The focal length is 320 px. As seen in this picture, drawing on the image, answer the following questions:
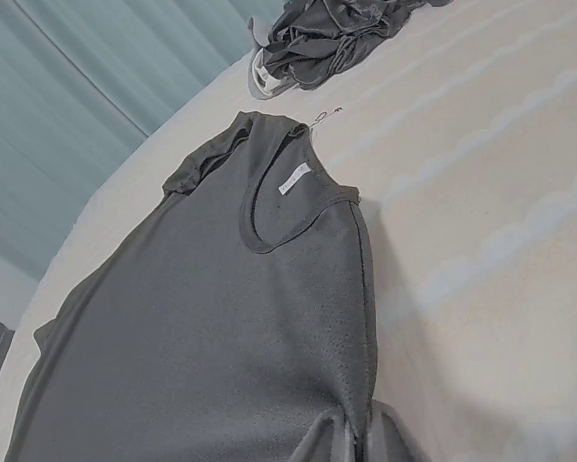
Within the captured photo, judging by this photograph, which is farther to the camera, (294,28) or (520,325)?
(294,28)

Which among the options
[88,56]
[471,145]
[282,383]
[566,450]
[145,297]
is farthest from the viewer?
[88,56]

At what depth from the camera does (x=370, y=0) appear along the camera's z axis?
0.37 m

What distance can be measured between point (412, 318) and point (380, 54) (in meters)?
0.35

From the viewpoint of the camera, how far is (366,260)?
151mm

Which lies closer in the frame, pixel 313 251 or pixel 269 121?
pixel 313 251

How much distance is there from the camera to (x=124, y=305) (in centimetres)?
32.1

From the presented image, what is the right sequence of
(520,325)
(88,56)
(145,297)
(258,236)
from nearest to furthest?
(520,325), (258,236), (145,297), (88,56)

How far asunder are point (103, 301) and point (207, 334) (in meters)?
0.25

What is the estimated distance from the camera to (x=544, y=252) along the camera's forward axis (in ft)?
0.35

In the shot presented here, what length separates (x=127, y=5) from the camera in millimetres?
1283

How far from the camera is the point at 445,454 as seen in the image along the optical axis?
89mm

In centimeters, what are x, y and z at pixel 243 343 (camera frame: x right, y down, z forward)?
(-2.6, 6.3, 17.5)

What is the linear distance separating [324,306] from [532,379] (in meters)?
0.09

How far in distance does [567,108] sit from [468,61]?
12.1 cm

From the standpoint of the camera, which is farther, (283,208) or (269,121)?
(269,121)

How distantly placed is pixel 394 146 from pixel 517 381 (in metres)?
0.17

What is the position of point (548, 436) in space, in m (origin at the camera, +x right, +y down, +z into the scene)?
(0.083, 0.069, 0.071)

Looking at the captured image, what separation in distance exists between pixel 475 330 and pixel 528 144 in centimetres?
11.2

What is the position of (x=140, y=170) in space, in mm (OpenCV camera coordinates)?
(-428, -173, 892)

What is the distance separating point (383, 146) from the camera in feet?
0.74

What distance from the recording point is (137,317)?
0.28 meters

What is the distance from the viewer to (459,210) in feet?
0.49
